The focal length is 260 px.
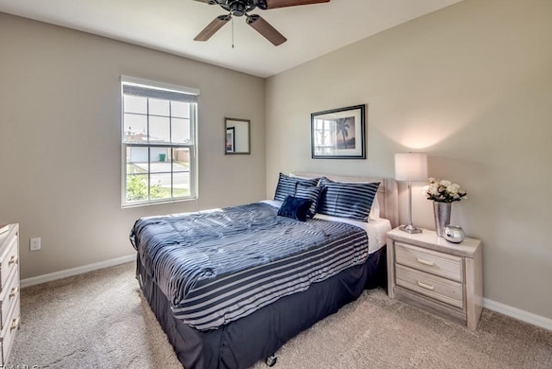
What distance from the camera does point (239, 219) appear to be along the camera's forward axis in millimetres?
2660

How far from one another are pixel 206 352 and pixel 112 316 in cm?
123

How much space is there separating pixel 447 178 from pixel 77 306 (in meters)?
3.52

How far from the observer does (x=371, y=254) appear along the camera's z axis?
2485 millimetres

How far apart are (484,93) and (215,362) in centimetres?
283

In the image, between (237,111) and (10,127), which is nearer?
(10,127)

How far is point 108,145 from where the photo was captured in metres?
3.04

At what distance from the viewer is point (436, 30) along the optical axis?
2440 mm

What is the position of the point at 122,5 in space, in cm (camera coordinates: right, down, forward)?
(-139, -163, 234)

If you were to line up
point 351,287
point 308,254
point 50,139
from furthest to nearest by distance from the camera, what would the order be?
point 50,139 → point 351,287 → point 308,254

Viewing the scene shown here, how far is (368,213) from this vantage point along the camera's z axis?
258 cm

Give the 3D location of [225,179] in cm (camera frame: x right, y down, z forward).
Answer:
(-79, -9, 408)

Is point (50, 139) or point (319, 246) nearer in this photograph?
point (319, 246)

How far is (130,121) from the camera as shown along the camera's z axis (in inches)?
127

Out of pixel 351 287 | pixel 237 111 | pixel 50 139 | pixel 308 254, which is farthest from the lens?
pixel 237 111

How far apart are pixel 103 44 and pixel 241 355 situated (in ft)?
11.3

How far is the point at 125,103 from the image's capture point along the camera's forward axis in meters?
3.16

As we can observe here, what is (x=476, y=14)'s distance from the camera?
220 centimetres

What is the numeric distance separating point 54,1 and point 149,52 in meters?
1.04

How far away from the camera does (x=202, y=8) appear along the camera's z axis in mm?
2393

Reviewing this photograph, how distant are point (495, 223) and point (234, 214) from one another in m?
2.41

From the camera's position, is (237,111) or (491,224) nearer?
(491,224)

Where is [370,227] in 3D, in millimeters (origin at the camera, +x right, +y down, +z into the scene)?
(903, 406, 2482)
